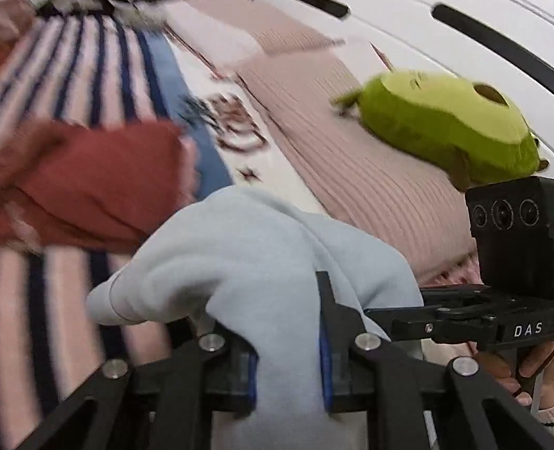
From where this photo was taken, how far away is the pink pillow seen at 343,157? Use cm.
Around 51.2 centimetres.
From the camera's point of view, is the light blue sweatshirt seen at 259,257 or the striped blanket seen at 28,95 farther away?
The striped blanket is further.
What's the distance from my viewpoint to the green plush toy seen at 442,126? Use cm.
That's 46.8 centimetres.
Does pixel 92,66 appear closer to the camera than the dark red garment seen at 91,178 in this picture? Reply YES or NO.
NO
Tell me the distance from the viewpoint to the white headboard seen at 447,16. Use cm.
Depth: 63.1 centimetres.
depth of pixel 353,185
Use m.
The depth is 0.475 metres.
